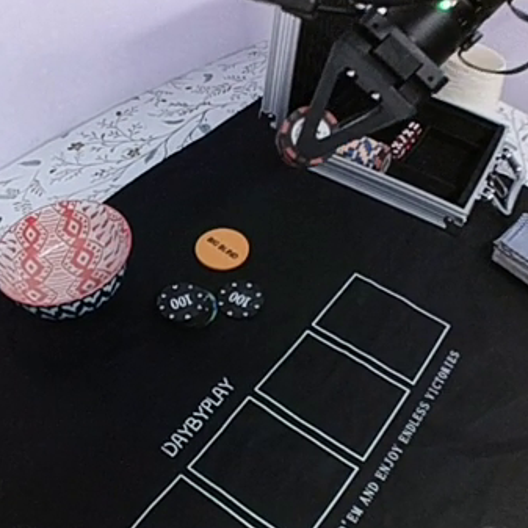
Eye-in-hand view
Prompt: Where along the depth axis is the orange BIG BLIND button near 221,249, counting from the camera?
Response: About 0.478 m.

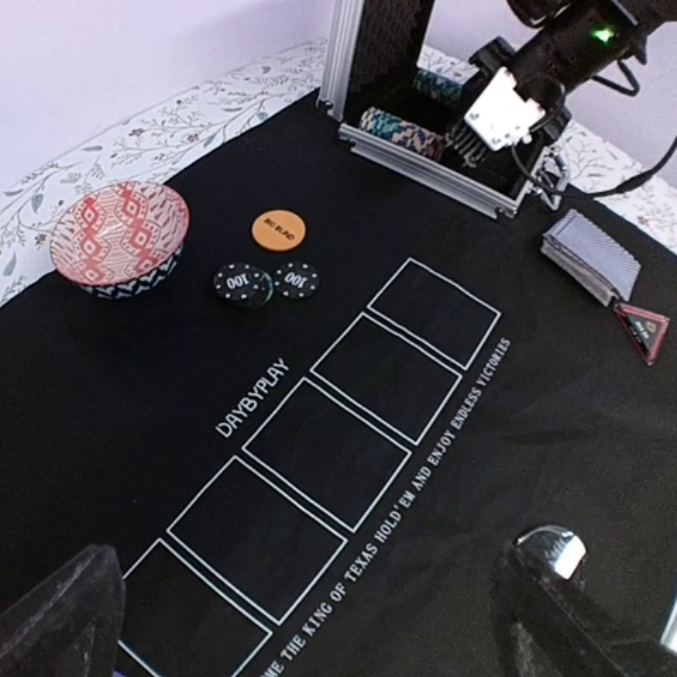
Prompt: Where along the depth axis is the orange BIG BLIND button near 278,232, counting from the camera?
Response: About 0.428 m.

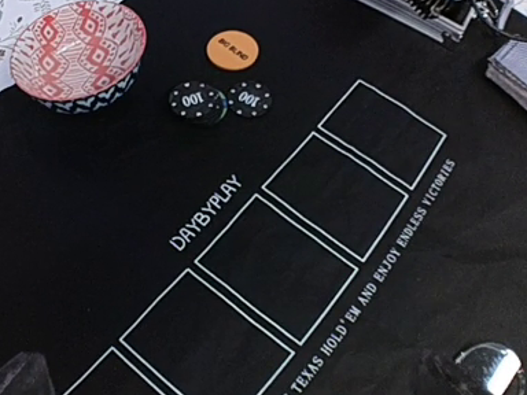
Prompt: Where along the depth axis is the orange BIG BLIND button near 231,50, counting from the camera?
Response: About 0.432 m.

